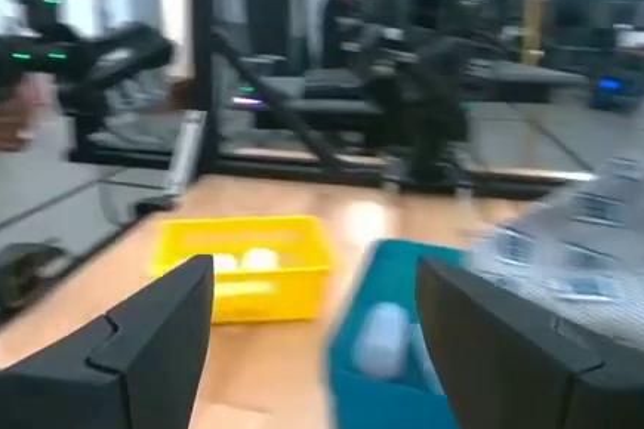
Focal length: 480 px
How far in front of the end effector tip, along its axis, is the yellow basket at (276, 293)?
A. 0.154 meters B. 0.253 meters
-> B
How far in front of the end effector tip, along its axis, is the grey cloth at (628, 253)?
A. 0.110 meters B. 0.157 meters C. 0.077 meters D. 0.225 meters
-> C
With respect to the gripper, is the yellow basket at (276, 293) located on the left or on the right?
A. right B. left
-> B
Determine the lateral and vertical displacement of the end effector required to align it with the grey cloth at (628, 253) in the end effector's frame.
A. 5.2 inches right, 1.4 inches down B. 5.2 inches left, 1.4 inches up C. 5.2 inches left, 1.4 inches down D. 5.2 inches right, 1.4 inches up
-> A
